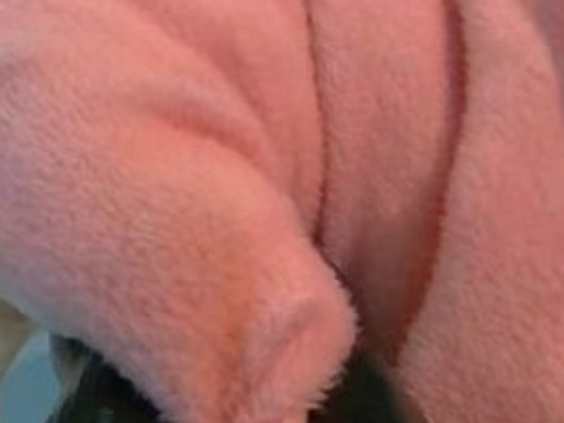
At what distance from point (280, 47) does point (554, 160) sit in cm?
3.2

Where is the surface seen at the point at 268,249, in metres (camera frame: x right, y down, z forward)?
(-0.001, 0.003, 0.072)

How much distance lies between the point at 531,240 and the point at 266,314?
0.112 feet

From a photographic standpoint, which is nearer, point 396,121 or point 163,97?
point 163,97

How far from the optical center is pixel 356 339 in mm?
76

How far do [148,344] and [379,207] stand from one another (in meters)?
0.038

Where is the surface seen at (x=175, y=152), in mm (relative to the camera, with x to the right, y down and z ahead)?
(-9, -5, 75)

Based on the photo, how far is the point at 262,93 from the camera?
0.092 m

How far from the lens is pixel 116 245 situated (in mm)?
68

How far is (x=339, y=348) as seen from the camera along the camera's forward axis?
0.072 meters

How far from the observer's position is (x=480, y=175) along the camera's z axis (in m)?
0.094

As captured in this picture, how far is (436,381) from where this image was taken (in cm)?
8.7

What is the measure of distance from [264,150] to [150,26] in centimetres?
1.7

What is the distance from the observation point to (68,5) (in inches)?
3.29

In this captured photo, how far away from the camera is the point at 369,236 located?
0.096m

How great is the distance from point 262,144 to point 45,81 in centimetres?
2.2

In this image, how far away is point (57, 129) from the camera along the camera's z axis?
0.074 meters

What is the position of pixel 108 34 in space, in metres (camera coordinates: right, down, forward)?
(-0.017, -0.017, 0.082)
